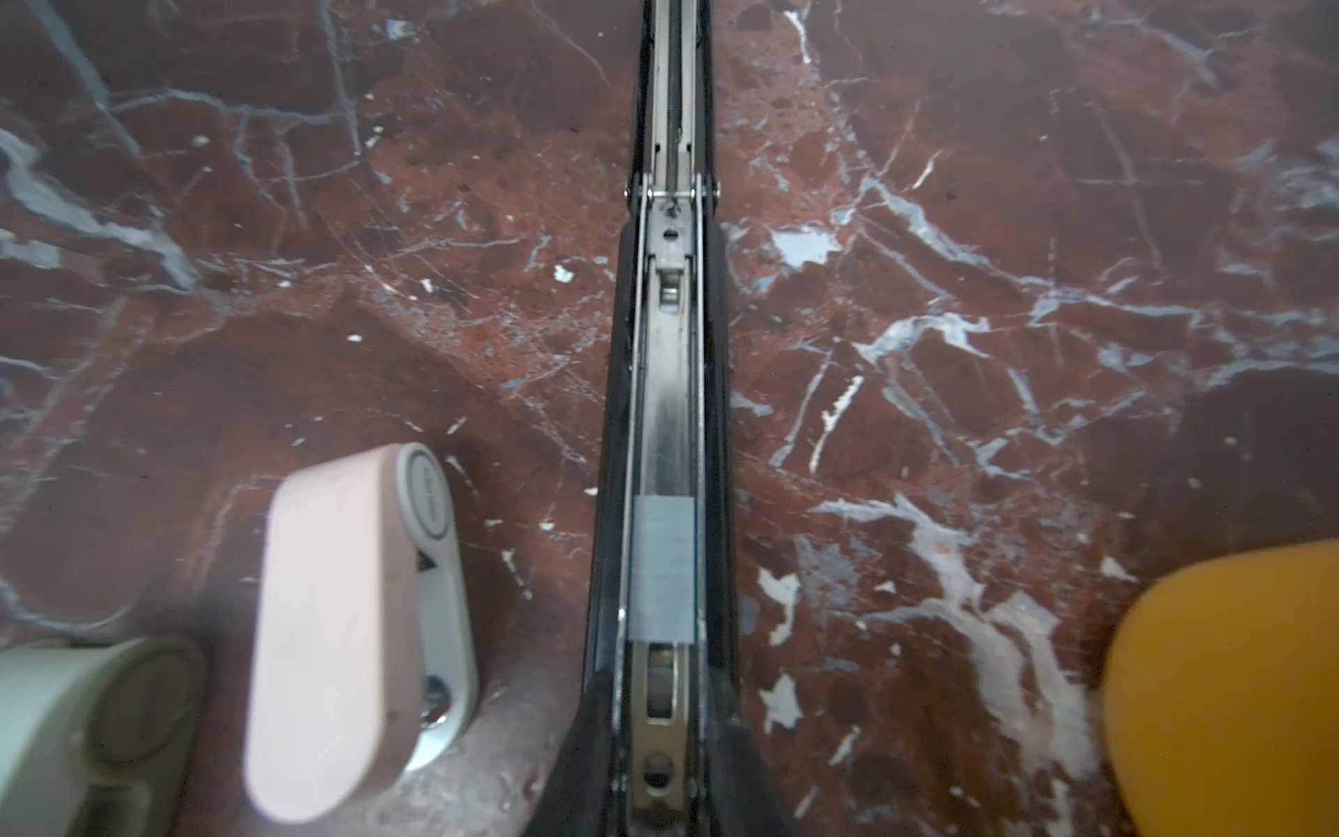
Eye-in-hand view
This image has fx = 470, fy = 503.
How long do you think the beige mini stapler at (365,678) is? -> About 5.9cm
